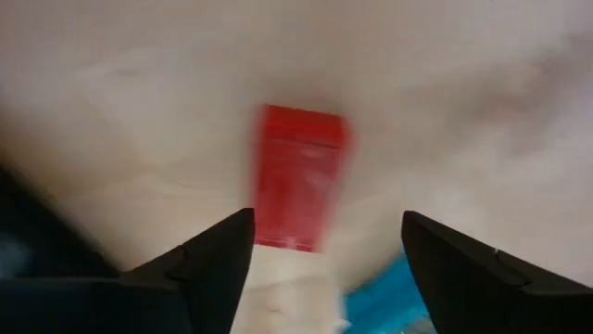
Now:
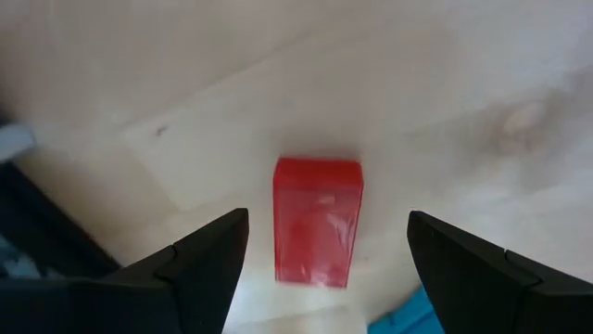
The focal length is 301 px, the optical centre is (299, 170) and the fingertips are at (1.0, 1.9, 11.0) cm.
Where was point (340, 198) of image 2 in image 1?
[325, 154]
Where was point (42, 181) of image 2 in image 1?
out of view
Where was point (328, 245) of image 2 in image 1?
[307, 204]
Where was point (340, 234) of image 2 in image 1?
[321, 192]
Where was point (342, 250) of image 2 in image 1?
[321, 209]
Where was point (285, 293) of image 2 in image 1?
[259, 259]
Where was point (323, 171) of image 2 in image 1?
[309, 121]
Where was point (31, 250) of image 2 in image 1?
out of view
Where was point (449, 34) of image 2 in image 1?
out of view
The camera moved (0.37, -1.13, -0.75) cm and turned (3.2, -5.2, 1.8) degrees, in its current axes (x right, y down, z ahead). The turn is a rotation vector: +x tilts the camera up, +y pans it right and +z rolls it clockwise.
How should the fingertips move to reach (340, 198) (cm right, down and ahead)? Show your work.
In image 1: (325, 154)
Lens distortion: small
Corrected for the turn = (325, 154) rotated by (-3.2, 5.2, -1.8) degrees = (353, 169)
Shift in y = 169 - 198 = -29 px
Pixels from centre = 169 - 170 = -1 px
Depth = (focal length * move down - pixels from centre * move ahead) / shift = (301 * (-1.13) - (-1) * (-0.75)) / (-29) = (-340.13 - 0.75) / (-29) = -340.88 / (-29) = 11.8 cm
Right of the camera = (x - centre x) * depth / focal length = (340 - 299) * 11.8 / 301 = 1.6 cm
Down from the camera = (y - centre y) * depth / focal length = (198 - 170) * 11.8 / 301 = 1.1 cm
From the fingertips = (right, down, depth) - fingertips = (1.6, 1.1, 11.8) - (1.0, 1.9, 11.0) = (0.6, -0.8, 0.8) cm
Between the fingers? maybe
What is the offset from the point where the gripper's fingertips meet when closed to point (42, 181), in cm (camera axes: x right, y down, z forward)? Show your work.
In image 1: out of view, so can't triangulate
Depth ~ 14.0 cm
Right of the camera = (x - centre x) * depth / focal length = (42 - 299) * 14.0 / 301 = -12.0 cm
Down from the camera = (y - centre y) * depth / focal length = (181 - 170) * 14.0 / 301 = 0.5 cm
From the fingertips = (right, down, depth) - fingertips = (-12.0, 0.5, 14.0) - (1.0, 1.9, 11.0) = (-13.0, -1.4, 3.0) cm
Between the fingers? no
